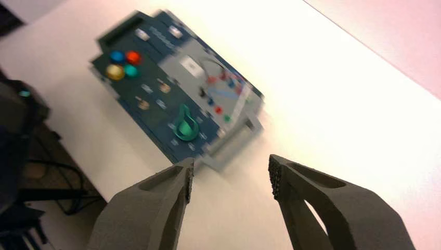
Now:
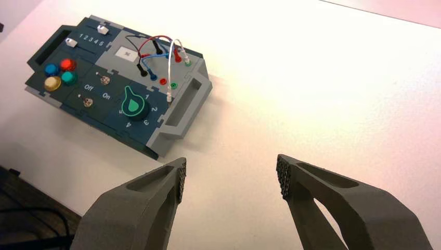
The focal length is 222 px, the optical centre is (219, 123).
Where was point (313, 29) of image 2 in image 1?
[375, 97]
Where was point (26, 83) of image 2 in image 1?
[92, 62]
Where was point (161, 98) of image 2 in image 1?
[213, 129]
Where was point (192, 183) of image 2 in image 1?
[211, 207]
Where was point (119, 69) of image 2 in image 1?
[180, 80]
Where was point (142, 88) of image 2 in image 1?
[197, 109]
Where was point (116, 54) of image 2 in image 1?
[181, 63]
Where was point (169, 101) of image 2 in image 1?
[219, 135]
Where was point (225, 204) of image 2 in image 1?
[235, 239]
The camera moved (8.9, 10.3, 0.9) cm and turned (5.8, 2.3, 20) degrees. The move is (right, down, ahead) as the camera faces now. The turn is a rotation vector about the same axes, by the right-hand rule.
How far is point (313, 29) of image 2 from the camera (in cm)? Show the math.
Same point in image 1: (375, 97)
Lens distortion: small
Corrected for the turn = (375, 97) rotated by (-5.8, -2.3, -20) degrees = (346, 72)
Disparity in y = 72 - 29 = 43 px
Pixels from centre = 72 - 123 = -51 px
Depth = (focal length * move down - pixels from centre * move ahead) / disparity = (222 * 10.3 - (-51) * 0.9) / 43 = (2286.6 - (-45.9)) / 43 = 2332.5 / 43 = 54.2 cm
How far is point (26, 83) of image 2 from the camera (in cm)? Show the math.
Same point in image 1: (92, 62)
Lens distortion: small
Corrected for the turn = (92, 62) rotated by (-5.8, -2.3, -20) degrees = (72, 133)
Disparity in y = 133 - 83 = 50 px
Pixels from centre = 133 - 123 = 10 px
Depth = (focal length * move down - pixels from centre * move ahead) / disparity = (222 * 10.3 - 10 * 0.9) / 50 = (2286.6 - 9) / 50 = 2277.6 / 50 = 45.6 cm
